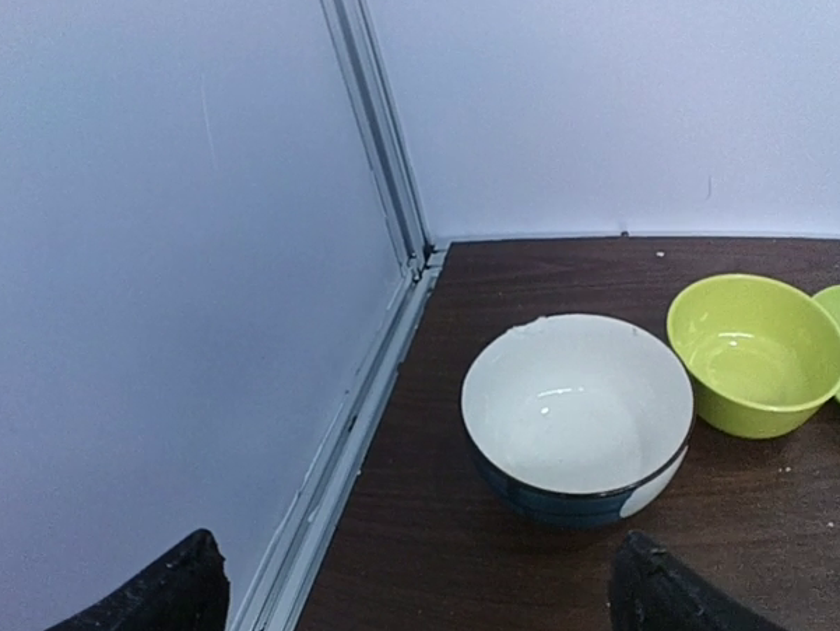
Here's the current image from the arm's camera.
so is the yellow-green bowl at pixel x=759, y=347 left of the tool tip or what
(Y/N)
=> N.
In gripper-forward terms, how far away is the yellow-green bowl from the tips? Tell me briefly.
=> Roughly 6.3 inches.
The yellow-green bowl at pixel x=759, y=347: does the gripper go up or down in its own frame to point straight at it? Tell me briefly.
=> You'd move down.
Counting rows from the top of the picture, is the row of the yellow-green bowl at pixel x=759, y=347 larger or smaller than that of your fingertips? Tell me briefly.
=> The row number is smaller for the yellow-green bowl at pixel x=759, y=347.
